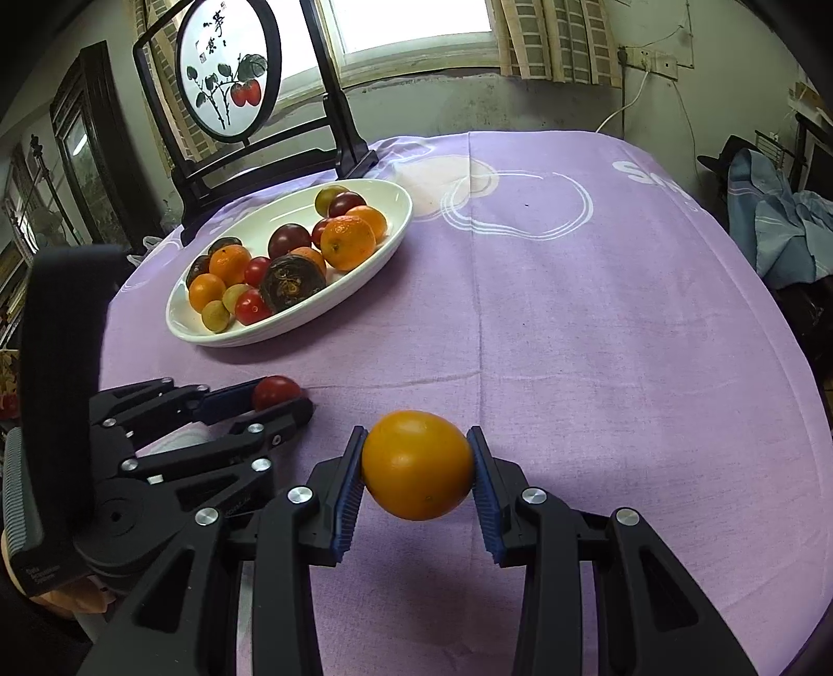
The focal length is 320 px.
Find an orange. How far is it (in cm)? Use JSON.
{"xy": [417, 460], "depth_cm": 9.3}
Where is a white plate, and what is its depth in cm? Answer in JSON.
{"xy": [296, 207], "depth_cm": 34.5}
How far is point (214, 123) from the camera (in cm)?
36.1
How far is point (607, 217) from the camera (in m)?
0.234
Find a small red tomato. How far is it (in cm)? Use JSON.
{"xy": [273, 390], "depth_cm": 16.9}
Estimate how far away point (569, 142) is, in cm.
35.9
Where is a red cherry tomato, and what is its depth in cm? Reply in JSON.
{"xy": [255, 268], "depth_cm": 24.0}
